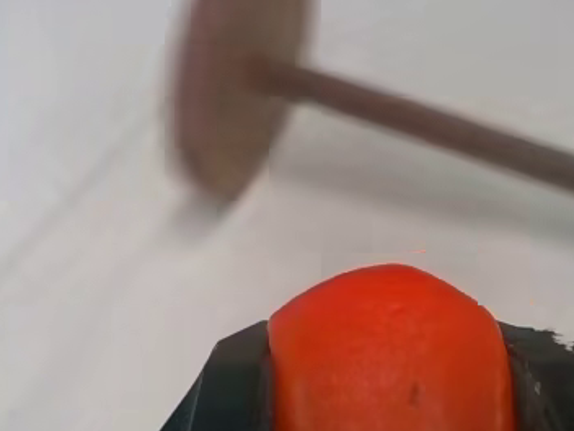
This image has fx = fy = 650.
Operator: How far is pixel x=129, y=193 from where the picture was taken in meters? Roughly is fine. Format: JSON
Robot: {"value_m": 0.25}
Operator: Judging by depth only, is pixel x=70, y=250 nearer to the viewer than the orange ball at x=390, y=425? Format: JSON
Robot: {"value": false}
Operator: Can you tell how far pixel x=444, y=232 is from the camera in meters? Roughly is fine. Format: JSON
Robot: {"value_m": 0.22}
Operator: What depth does the camera see pixel x=219, y=128 at in meters? Roughly is fine. Format: JSON
Robot: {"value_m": 0.21}
Operator: Checking: how far is pixel x=219, y=364 from the orange ball at x=390, y=425 in meters? Roughly is fine. Format: JSON
Robot: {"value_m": 0.02}
